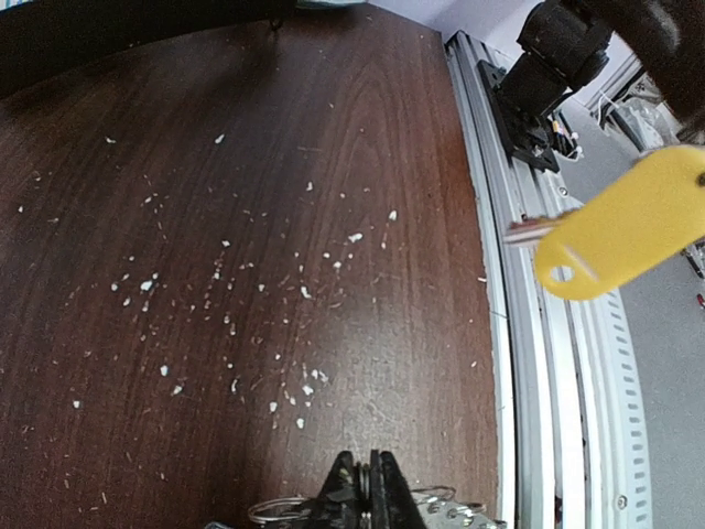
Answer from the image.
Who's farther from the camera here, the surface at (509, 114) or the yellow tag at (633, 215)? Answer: the surface at (509, 114)
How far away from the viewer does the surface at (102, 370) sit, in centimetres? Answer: 12.3 cm
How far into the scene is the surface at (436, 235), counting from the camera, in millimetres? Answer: 229 mm
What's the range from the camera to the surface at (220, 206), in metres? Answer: 0.181 m
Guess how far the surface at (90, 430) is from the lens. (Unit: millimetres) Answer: 110 mm
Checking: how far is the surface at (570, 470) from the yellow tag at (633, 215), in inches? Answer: 7.5 in
